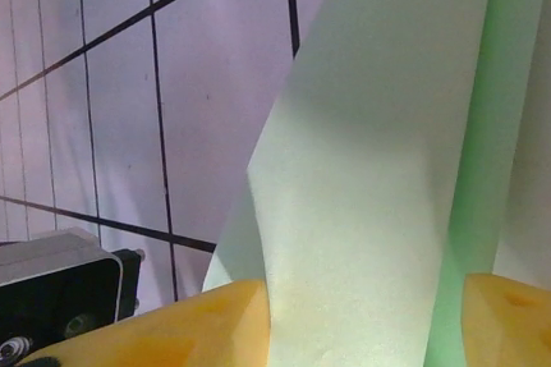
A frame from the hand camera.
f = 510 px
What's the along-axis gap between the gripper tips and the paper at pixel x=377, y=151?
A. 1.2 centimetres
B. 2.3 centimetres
A
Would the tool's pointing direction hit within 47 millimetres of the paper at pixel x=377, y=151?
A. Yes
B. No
A
